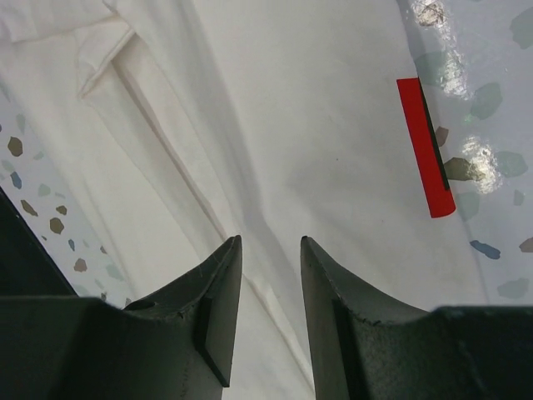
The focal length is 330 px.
Prompt: Which way should the thin red strip slide to get closer to the centre of the photo, right or left? Format: JSON
Response: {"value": "left"}

Prompt: Does a rightward nudge carry the thin red strip away from the centre or toward the centre of the image? Format: JSON
Response: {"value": "away from the centre"}

